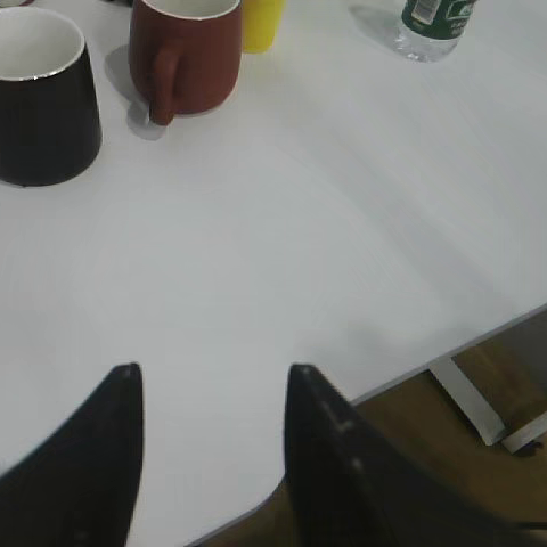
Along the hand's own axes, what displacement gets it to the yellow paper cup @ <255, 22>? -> right by 4.2 centimeters; up by 8.5 centimeters; forward by 43.3 centimeters
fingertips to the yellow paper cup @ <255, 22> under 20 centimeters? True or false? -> false
